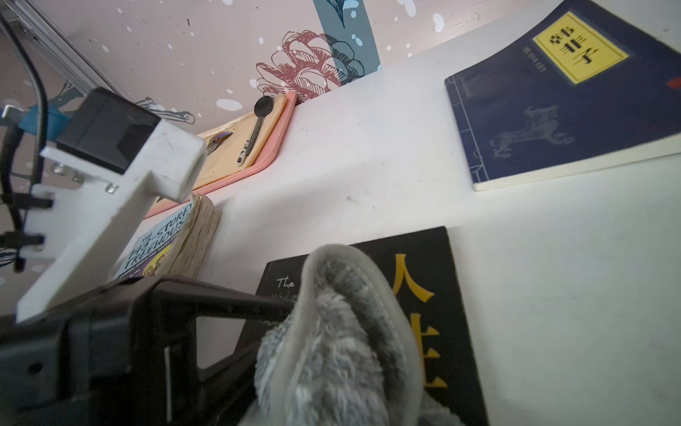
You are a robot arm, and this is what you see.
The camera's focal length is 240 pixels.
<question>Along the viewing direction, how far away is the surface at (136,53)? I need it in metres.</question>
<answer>0.497 m</answer>
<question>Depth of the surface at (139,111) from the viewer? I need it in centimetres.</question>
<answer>11.7 cm</answer>
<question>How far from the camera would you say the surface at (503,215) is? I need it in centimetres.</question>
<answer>13.6 cm</answer>
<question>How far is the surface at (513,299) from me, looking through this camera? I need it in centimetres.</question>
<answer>10.9 cm</answer>
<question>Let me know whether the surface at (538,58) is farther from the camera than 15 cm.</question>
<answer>Yes</answer>
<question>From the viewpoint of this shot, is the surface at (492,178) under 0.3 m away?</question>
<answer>Yes</answer>
